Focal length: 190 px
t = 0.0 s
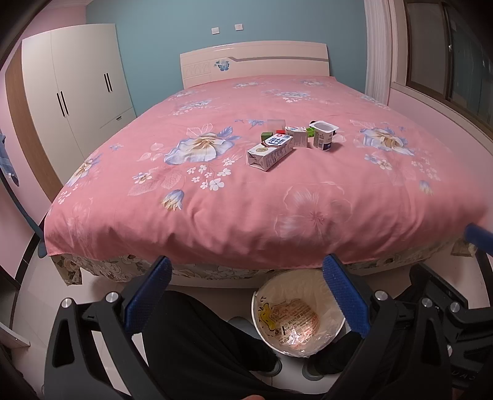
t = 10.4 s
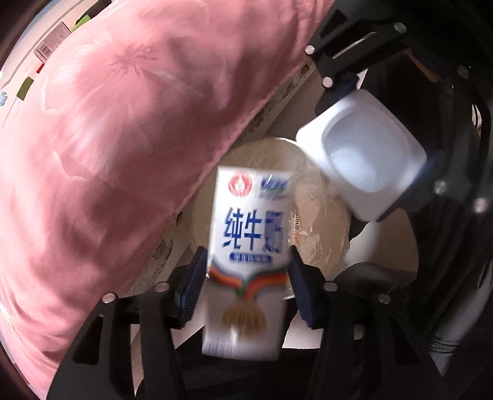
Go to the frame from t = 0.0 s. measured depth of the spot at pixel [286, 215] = 33.2 cm
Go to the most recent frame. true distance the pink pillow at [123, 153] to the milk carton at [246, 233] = 8.7 cm
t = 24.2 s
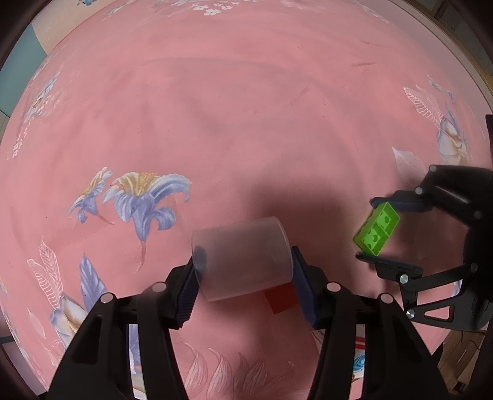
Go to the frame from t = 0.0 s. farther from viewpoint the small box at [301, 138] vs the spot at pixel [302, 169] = The small box at [301, 138]
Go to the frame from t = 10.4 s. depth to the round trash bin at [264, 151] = 31.2 cm
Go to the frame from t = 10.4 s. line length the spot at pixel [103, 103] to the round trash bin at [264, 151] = 26.5 cm
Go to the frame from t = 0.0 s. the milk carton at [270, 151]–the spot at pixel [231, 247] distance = 20.6 cm
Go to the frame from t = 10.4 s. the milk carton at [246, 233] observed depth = 9.4 cm
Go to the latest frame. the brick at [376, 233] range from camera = 12.5 cm
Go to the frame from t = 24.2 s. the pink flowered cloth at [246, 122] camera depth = 15.6 cm
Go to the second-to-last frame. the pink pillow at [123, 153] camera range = 9.2 cm
